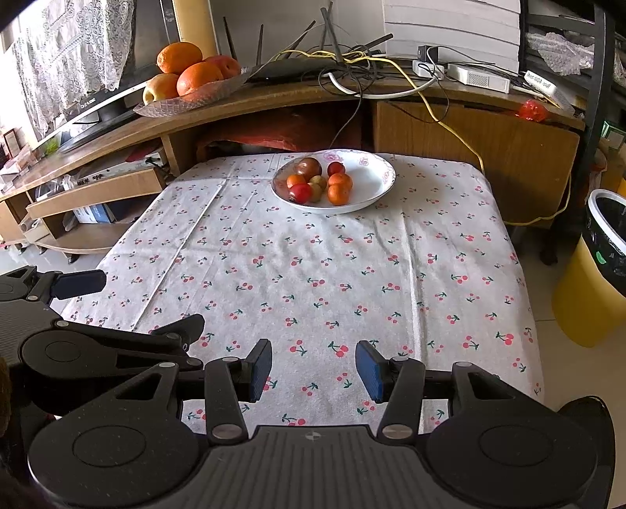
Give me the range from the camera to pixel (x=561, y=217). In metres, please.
0.53 m
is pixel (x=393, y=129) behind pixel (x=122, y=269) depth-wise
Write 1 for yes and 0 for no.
1
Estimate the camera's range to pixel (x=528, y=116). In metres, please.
0.36 m
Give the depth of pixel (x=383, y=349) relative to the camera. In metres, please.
0.25 m
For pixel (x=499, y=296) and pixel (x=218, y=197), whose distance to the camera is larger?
Pixel (x=218, y=197)
